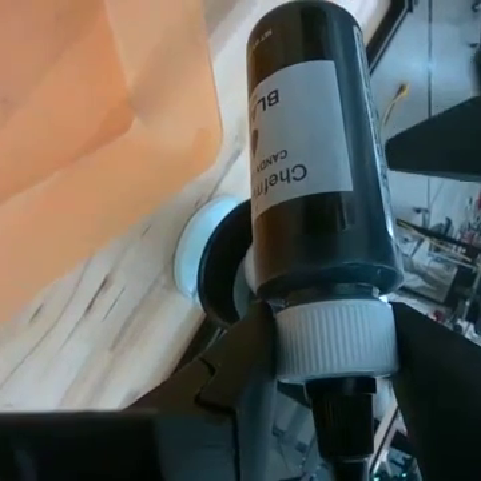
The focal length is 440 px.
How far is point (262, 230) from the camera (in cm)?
10.3
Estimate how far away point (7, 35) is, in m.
0.210
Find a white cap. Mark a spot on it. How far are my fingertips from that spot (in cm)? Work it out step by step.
Where the fingertips would meet: pixel (333, 319), depth ≈ 10.9 cm
White cap: pixel (334, 333), depth ≈ 8.8 cm
Ahead = object depth − fingertip depth = 8.8 − 10.9 = -2.1 cm
Right of the fingertips ≈ -0.2 cm
Down from the fingertips ≈ -0.1 cm
Distance = √(ahead² + right² + down²) = √((-2.1)² + (-0.2)² + (-0.1)²) = 2.1 cm
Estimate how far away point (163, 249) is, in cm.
36.1
